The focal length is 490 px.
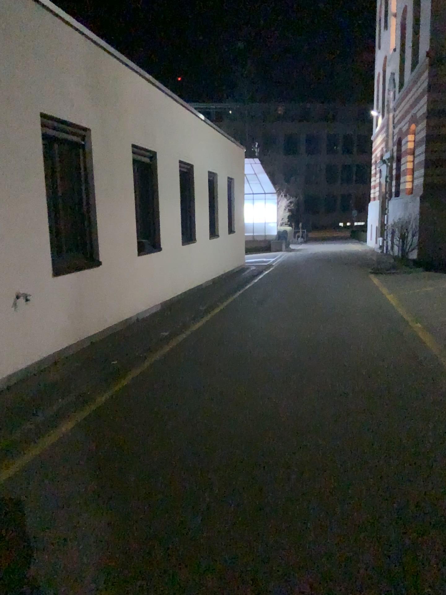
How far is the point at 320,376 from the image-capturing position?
16.4 ft

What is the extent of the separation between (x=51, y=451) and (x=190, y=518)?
4.57 feet

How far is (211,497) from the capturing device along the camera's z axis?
2.85 m

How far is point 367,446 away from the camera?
11.3 feet

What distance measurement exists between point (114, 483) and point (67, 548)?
64cm

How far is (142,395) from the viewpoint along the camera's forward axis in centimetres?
470

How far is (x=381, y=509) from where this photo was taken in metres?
2.68

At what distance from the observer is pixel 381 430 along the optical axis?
146 inches

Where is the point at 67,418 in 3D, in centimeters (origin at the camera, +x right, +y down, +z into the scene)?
(-130, 107, 416)

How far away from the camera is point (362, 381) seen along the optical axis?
478 centimetres

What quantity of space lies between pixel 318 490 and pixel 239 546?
2.24ft

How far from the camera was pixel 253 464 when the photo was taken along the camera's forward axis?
3.22 meters

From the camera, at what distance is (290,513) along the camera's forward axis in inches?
105

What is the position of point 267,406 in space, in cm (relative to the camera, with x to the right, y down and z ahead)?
(39, 100, 426)

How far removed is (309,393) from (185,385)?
3.97 ft

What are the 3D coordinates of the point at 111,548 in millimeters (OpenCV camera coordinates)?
(-541, 1259, 2416)
